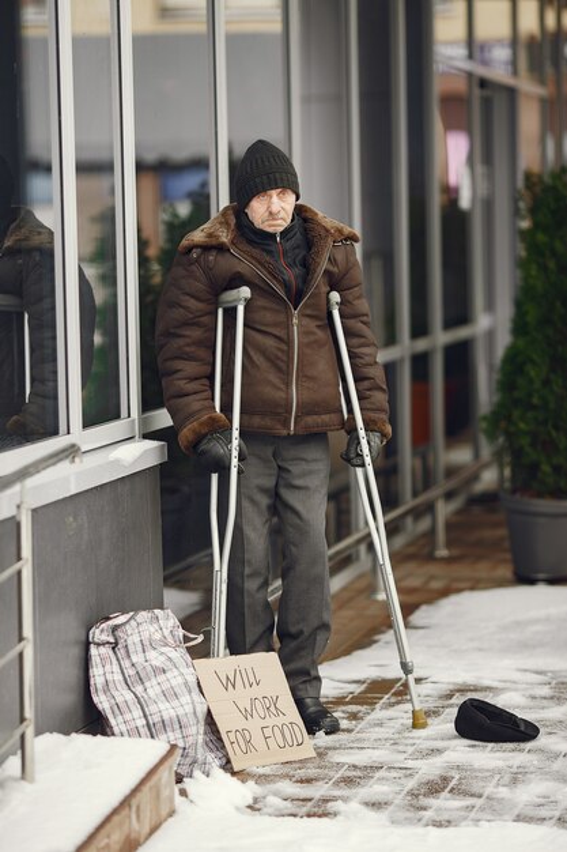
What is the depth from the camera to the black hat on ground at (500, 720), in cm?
1037.5
